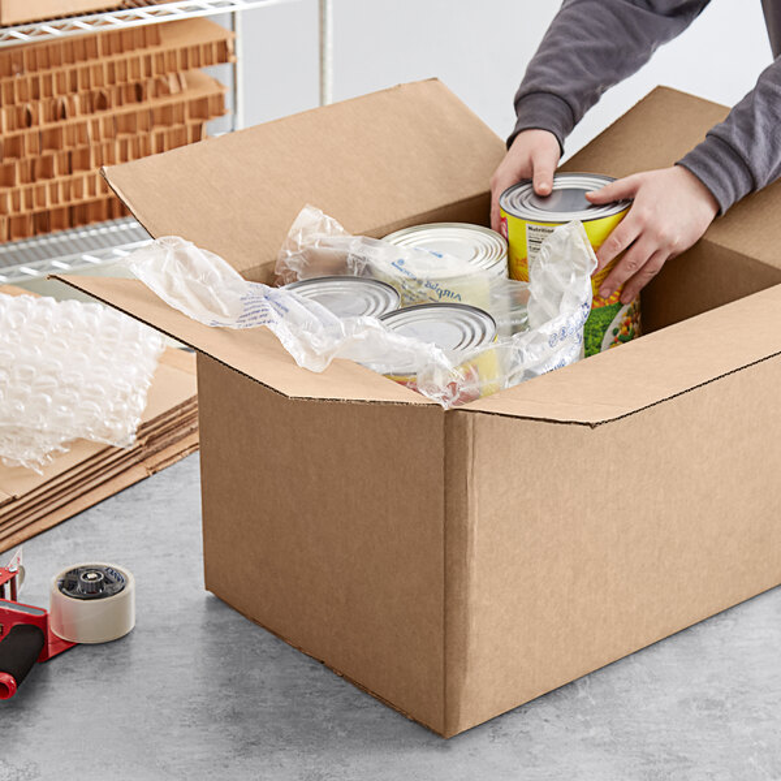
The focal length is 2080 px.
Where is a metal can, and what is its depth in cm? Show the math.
Position in the image: (598, 225)
Endpoints: (530, 181), (625, 340)
Apparent size = sqrt((625 - 530)^2 + (340 - 181)^2) = 185 px
True size: about 21.9 cm
Depth = focal length * true size / apparent size = 2080 * 21.9 / 185 = 246.2 cm
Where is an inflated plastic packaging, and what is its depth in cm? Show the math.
Position in the image: (414, 277)
Endpoints: (125, 262), (582, 324)
Apparent size = sqrt((582 - 125)^2 + (324 - 262)^2) = 461 px
True size: about 50.7 cm
Depth = focal length * true size / apparent size = 2080 * 50.7 / 461 = 228.8 cm
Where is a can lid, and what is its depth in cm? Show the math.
Position in the image: (561, 199)
Endpoints: (499, 202), (629, 201)
Apparent size = sqrt((629 - 499)^2 + (202 - 201)^2) = 130 px
True size: about 15.6 cm
Depth = focal length * true size / apparent size = 2080 * 15.6 / 130 = 249.6 cm
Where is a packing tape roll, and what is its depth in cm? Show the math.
Position in the image: (93, 603)
Endpoints: (50, 612), (134, 592)
Apparent size = sqrt((134 - 50)^2 + (612 - 592)^2) = 86 px
True size: about 9.8 cm
Depth = focal length * true size / apparent size = 2080 * 9.8 / 86 = 237.0 cm
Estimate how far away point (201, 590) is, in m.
2.454
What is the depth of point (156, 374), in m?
2.911
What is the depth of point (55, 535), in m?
2.573
